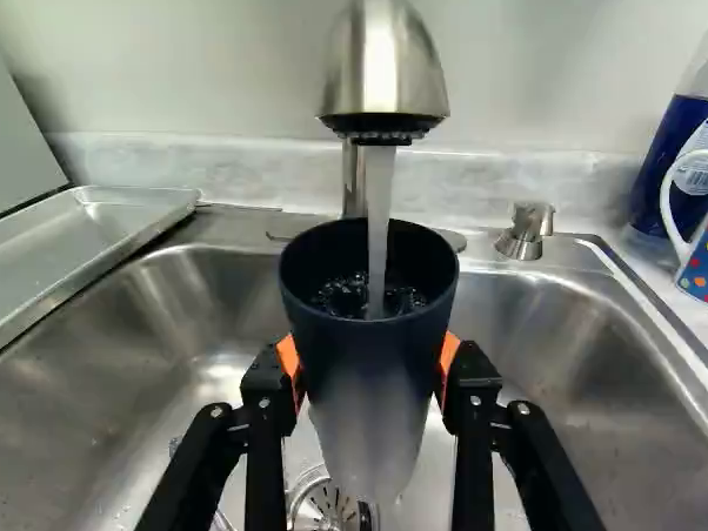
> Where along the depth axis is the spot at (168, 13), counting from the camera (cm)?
Approximately 36.8cm
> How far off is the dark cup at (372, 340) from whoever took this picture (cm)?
Approximately 8.5cm
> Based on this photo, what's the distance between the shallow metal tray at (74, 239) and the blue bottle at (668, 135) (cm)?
Approximately 79.3cm
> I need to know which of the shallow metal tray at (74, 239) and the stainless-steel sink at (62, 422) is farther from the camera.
The shallow metal tray
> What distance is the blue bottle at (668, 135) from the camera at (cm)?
Approximately 26.8cm
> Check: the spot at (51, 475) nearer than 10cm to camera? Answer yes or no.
No
